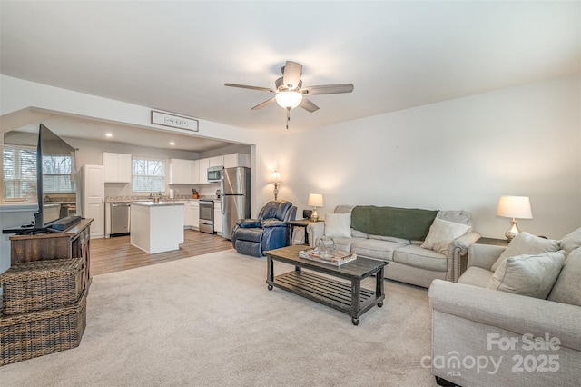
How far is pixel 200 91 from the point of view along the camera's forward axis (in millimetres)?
3295

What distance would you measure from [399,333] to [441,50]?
101 inches

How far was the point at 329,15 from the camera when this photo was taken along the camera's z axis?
73.7 inches

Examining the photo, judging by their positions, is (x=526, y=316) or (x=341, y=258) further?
(x=341, y=258)

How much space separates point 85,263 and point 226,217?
10.9ft

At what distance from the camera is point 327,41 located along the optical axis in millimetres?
2184

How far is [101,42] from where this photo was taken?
2213mm

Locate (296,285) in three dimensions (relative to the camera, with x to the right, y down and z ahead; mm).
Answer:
(67, 1045, 2850)

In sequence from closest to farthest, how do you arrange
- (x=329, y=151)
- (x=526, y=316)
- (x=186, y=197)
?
(x=526, y=316) < (x=329, y=151) < (x=186, y=197)

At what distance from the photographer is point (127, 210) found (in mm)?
6625

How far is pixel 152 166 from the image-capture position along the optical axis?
24.7 feet

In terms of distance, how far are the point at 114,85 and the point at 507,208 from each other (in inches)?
189

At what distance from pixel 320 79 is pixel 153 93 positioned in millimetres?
2215

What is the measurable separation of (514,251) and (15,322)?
372cm

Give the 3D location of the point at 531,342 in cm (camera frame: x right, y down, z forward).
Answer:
(124, 76, 129)

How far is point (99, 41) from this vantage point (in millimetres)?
2199

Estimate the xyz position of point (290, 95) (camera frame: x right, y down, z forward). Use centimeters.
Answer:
(0, -98, 251)

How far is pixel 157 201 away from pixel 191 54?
3.57 m

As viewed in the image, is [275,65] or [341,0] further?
[275,65]

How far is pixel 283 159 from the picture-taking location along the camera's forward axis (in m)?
5.93

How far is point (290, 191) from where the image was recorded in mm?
5801

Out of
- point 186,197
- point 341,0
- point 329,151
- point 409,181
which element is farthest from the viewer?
point 186,197
